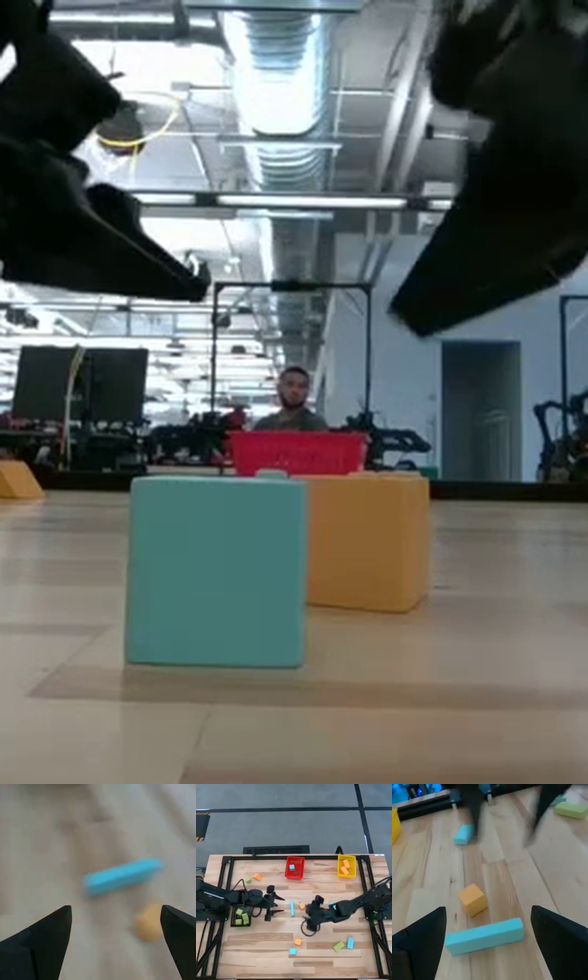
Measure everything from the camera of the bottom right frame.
### Give the horizontal offset in the image from the fingertips to the orange cube at <472, 899>. Reply in plain English.
It's 1cm left.

### Distance of the bar at <483, 935> from the gripper fingertips? Reply in plain English.
10cm away.

